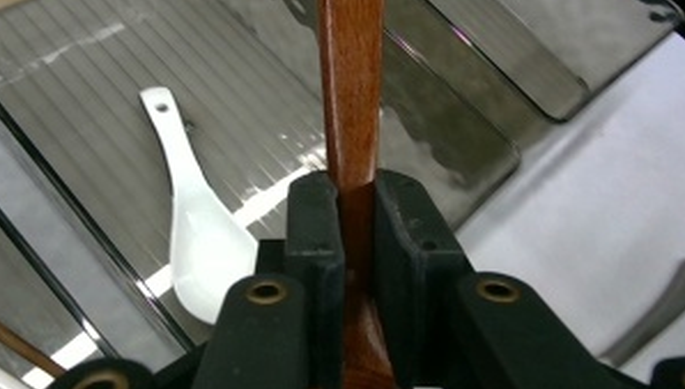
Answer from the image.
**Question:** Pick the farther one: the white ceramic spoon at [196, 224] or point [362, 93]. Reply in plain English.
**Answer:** Farther: the white ceramic spoon at [196, 224]

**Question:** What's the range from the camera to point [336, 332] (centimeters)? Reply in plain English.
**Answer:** The camera is 7.6 cm from point [336, 332].

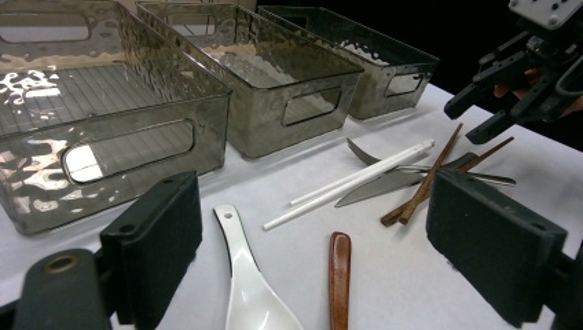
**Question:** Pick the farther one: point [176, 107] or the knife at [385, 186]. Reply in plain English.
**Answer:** Farther: the knife at [385, 186]

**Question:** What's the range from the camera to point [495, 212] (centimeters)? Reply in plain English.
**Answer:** The camera is 7.1 cm from point [495, 212].

